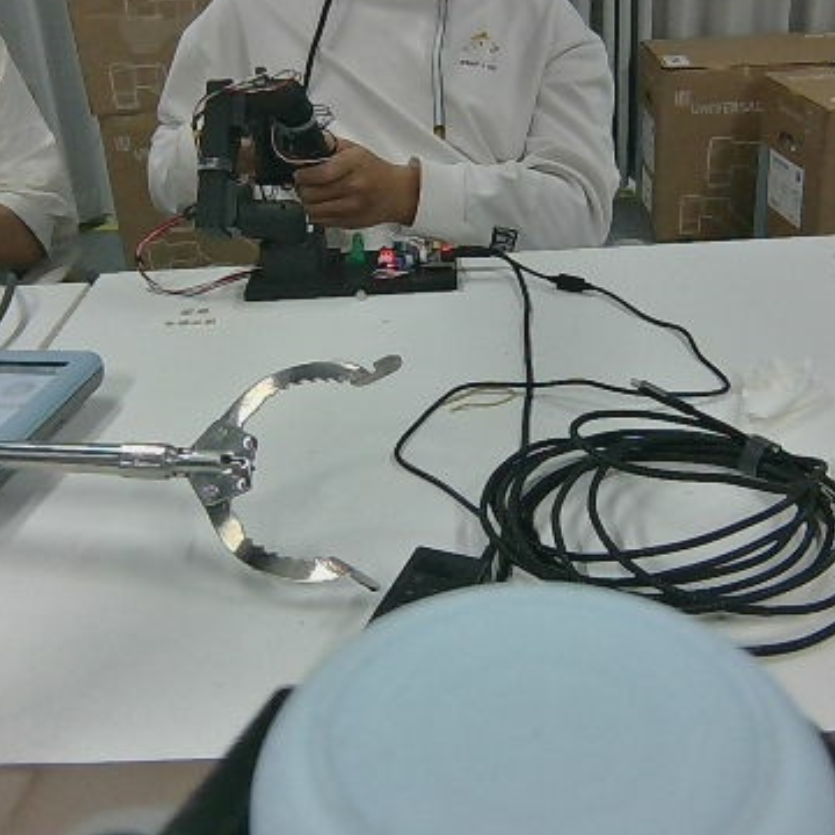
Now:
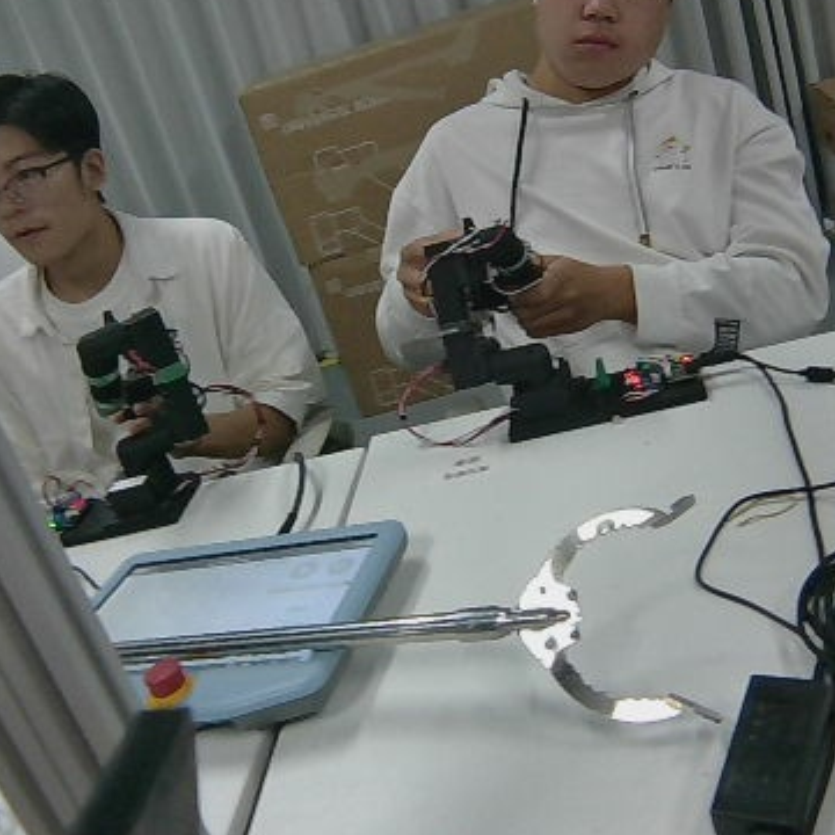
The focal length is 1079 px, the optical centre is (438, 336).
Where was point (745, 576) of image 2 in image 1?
[444, 457]
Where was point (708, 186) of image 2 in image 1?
[512, 92]
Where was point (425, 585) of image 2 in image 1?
[111, 424]
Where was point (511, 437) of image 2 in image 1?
[247, 295]
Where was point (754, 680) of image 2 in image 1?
[419, 552]
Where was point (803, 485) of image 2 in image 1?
[525, 381]
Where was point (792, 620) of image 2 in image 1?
[476, 502]
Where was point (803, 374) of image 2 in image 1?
[554, 280]
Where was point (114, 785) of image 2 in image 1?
on the gripper
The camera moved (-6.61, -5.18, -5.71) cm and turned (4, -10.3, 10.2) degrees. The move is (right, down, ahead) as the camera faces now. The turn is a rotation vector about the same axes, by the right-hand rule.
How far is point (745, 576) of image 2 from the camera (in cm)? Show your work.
Match in image 1: (444, 457)
Lens distortion: small
With the camera's turn undone = (444, 457) rotated by (-4, 10.3, -10.2) degrees = (669, 516)
Shift in x = 669 − 745 = -76 px
Pixels from centre = 669 − 438 = 231 px
Depth = (focal length × move right − pixels from centre × move ahead) ÷ shift = (1079 × (-6.61) − 231 × (-5.71)) ÷ (-76) = (-7132.19 − (-1319.01)) ÷ (-76) = -5813.18 ÷ (-76) = 76.5 cm
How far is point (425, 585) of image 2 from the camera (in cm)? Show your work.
Match in image 1: (111, 424)
Lens distortion: small
With the camera's turn undone = (111, 424) rotated by (-4, 10.3, -10.2) degrees = (337, 534)
Shift in x = 337 − 425 = -88 px
Pixels from centre = 337 − 438 = -101 px
Depth = (focal length × move right − pixels from centre × move ahead) ÷ shift = (1079 × (-6.61) − (-101) × (-5.71)) ÷ (-88) = (-7132.19 − 576.71) ÷ (-88) = -7708.9 ÷ (-88) = 87.6 cm
